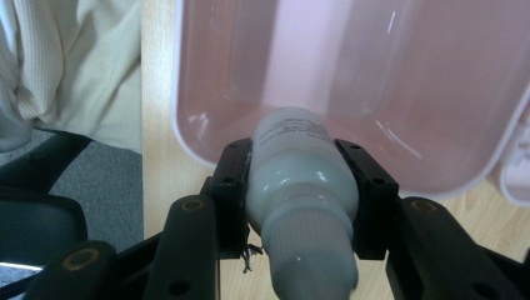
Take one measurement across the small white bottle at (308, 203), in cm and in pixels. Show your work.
Physical size: about 3.1 cm
Opposite edges: (246, 203), (356, 203)
Apparent size = 356 - 246 = 110 px
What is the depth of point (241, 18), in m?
0.221
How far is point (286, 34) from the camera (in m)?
0.225
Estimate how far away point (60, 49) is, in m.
0.242
